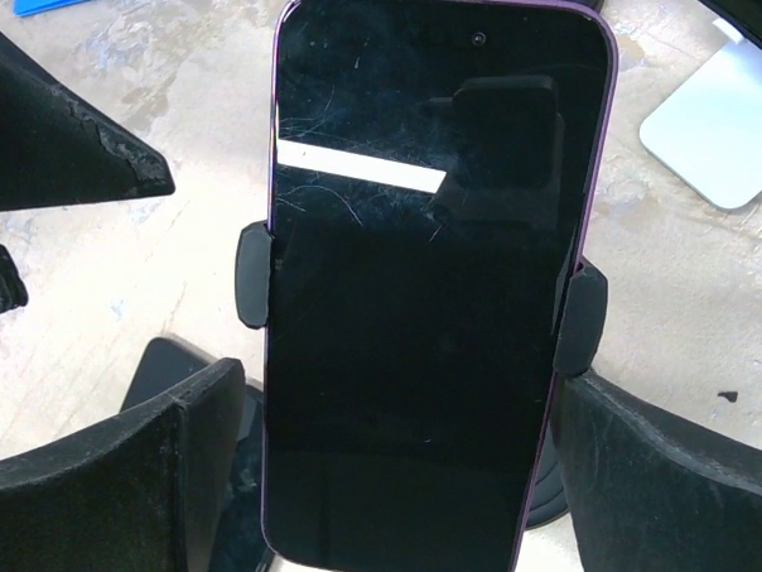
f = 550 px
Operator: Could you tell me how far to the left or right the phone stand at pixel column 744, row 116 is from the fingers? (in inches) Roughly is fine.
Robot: right by 7 inches
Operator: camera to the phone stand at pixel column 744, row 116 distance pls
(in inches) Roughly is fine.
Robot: 11 inches
